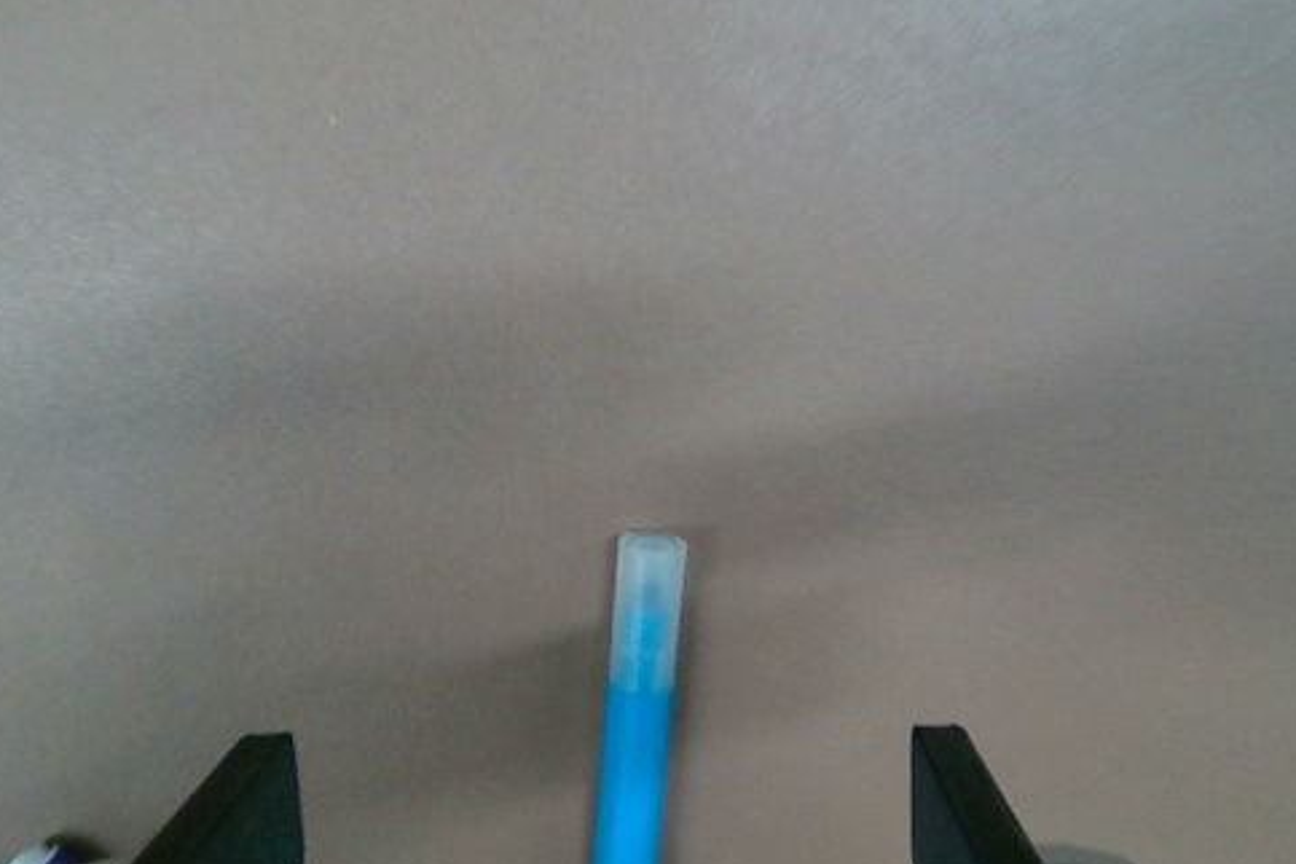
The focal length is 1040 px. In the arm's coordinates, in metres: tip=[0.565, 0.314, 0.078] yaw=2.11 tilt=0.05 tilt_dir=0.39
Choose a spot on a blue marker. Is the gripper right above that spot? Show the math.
Blue marker: pixel (653, 559)
Where the gripper would land: (626, 571)
Offset right in the image ≈ 0.007 m
Offset up in the image ≈ 0.003 m
Image right, in the arm's axes = (cos(yaw), sin(yaw)) = (cos(2.11), sin(2.11)) = (-0.513, 0.858)
Image up, in the arm's axes = (-sin(yaw), cos(yaw)) = (-0.858, -0.513)
Move = offset right × image right + offset up × image up = 0.007 × (-0.513, 0.858) + 0.003 × (-0.858, -0.513) = (-0.006, 0.004) m
Target = tip + move = (0.565, 0.314) + (-0.006, 0.004) = (0.559, 0.318) m
Distance to move = √((-0.006)² + 0.004²) = 0.007 m
Lined up (within 0.02 m)? 0.007 < 0.02, so yes
